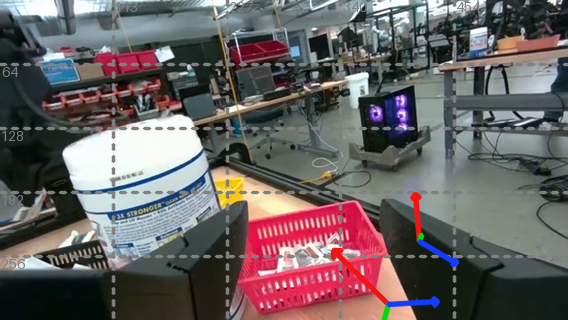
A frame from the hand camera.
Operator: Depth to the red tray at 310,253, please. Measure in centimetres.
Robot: approx. 33.4cm
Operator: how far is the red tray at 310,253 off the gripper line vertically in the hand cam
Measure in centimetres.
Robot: down 16.2cm
